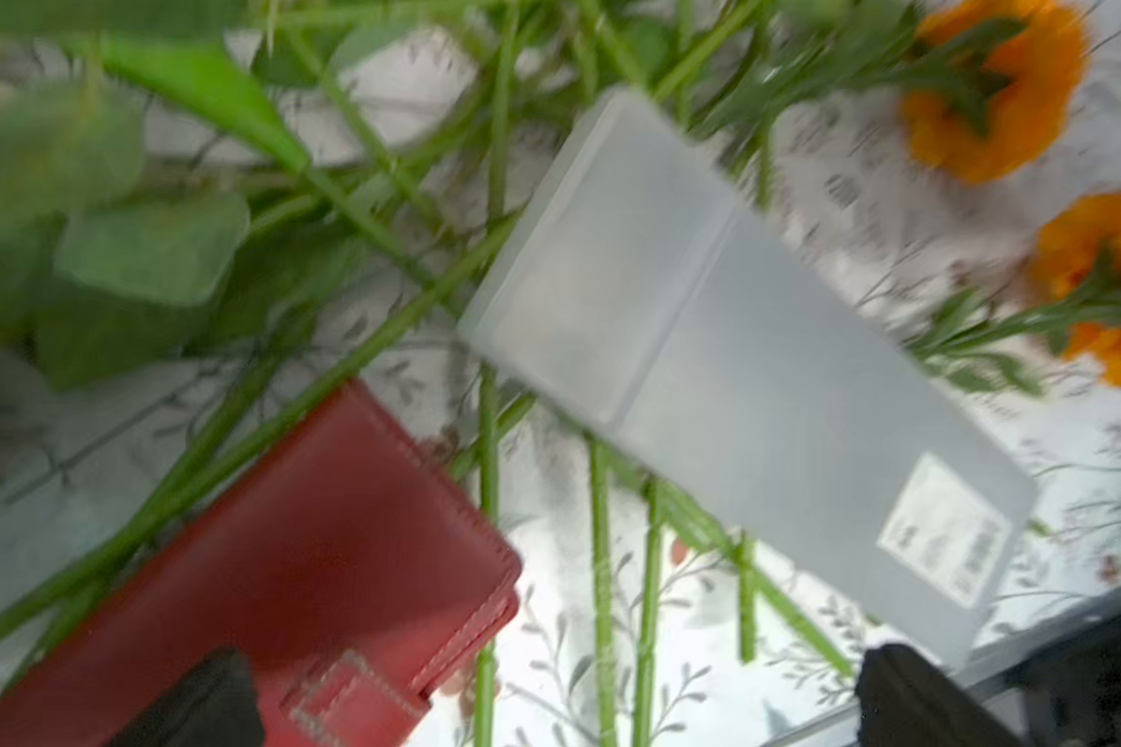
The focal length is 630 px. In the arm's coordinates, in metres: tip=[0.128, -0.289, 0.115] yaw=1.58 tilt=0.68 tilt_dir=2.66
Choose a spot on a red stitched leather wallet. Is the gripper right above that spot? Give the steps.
Red stitched leather wallet: pixel (284, 598)
Going straight down, the gripper lands at: (449, 560)
Error right in the image ≈ -0.039 m
Error up in the image ≈ -0.006 m
Image right, in the arm's axes = (cos(yaw), sin(yaw)) = (cos(1.58), sin(1.58)) = (-0.009, 1.000)
Image up, in the arm's axes = (-sin(yaw), cos(yaw)) = (-1.000, -0.009)
Move = error right × image right + error up × image up = -0.039 × (-0.009, 1.000) + (-0.006) × (-1.000, -0.009) = (0.006, -0.039) m
New position = tip + move = (0.128, -0.289) + (0.006, -0.039) = (0.134, -0.328) m
Distance to move = √(0.006² + (-0.039)²) = 0.039 m
Lined up (within 0.02 m)? 0.039 ≥ 0.02, so no
